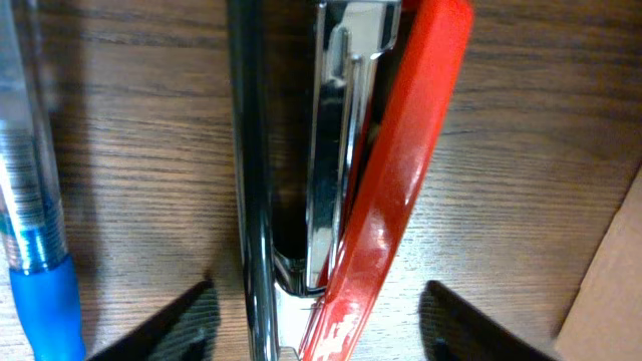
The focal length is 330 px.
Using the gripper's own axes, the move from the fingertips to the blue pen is 61mm left, 34mm up and 13mm back.
